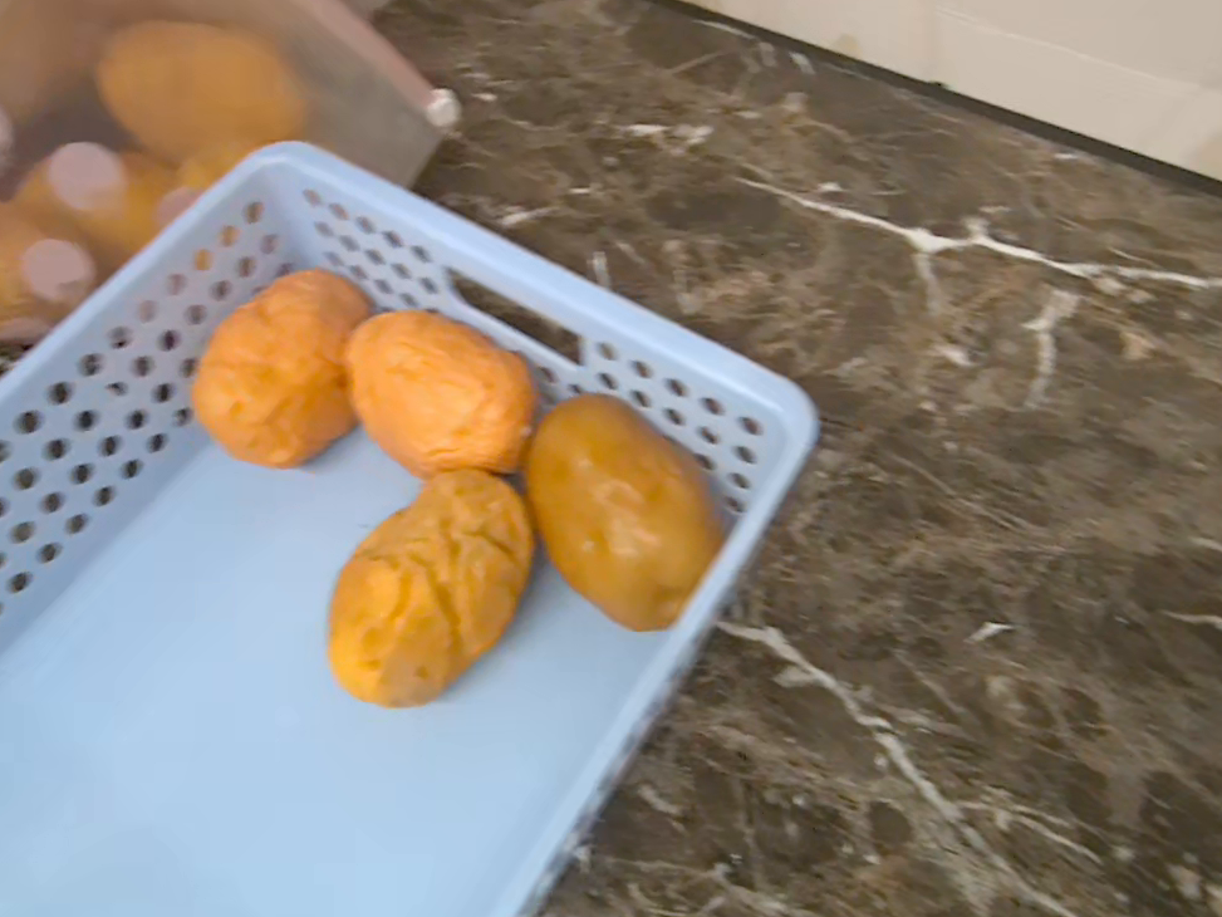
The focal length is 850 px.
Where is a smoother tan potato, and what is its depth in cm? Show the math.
Location: (274, 406)
Edges: (266, 464), (289, 275)
Size in pixels = sqrt((289 - 266)^2 + (464 - 275)^2) = 190 px
Real size: about 7.4 cm
Depth = focal length * real size / size in pixels = 850 * 7.4 / 190 = 33.1 cm
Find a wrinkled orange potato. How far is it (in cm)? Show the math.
Location: (425, 599)
Edges: (337, 677), (522, 505)
Size in pixels = sqrt((522 - 337)^2 + (677 - 505)^2) = 253 px
Real size: about 8.6 cm
Depth = focal length * real size / size in pixels = 850 * 8.6 / 253 = 28.9 cm
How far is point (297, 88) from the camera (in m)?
0.371
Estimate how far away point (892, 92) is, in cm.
46.3
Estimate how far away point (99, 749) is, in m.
0.323
